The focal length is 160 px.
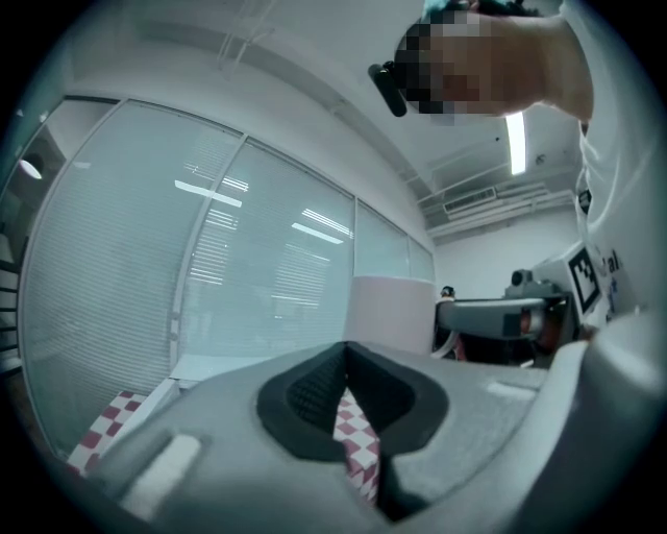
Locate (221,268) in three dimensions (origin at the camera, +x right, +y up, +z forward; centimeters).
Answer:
(-63.9, -1.8, 77.8)

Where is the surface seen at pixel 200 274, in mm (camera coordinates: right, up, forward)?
(-724, -51, 699)

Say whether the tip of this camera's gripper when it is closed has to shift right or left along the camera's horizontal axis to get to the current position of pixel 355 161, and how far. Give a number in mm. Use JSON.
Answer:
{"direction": "right", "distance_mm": 267}

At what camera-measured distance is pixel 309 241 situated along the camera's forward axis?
1.189 m

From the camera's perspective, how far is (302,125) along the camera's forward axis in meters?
1.361

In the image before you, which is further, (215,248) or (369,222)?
(369,222)

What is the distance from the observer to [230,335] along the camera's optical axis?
734 millimetres

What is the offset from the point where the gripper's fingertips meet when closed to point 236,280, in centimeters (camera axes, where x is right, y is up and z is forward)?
(-57.7, -3.2, 71.1)

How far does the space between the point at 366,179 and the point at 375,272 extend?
1204mm

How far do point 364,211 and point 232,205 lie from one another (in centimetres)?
131.0

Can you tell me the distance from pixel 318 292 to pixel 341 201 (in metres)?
0.930

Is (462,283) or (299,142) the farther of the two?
(462,283)

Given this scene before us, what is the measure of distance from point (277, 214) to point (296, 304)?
648 millimetres

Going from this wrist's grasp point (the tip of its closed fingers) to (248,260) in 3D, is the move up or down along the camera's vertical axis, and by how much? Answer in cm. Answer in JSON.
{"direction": "up", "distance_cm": 8.5}

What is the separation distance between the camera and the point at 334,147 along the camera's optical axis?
159.2cm

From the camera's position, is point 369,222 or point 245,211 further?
point 369,222

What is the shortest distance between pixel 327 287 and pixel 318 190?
874 millimetres

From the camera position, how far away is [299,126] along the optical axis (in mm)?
1332

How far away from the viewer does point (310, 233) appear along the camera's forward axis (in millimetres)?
1208

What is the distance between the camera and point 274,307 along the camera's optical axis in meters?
0.930

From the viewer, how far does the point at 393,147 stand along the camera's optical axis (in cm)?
214.2

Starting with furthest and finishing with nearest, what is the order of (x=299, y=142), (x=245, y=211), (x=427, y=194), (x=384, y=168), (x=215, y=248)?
(x=427, y=194), (x=384, y=168), (x=299, y=142), (x=245, y=211), (x=215, y=248)

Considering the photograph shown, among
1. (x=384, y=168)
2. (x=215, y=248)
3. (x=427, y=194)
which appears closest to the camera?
(x=215, y=248)

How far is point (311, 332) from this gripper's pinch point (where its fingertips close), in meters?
1.039

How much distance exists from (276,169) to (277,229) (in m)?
0.543

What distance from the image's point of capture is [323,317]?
3.719 ft

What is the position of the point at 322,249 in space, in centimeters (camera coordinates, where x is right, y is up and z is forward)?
(-9.6, 12.5, 124.9)
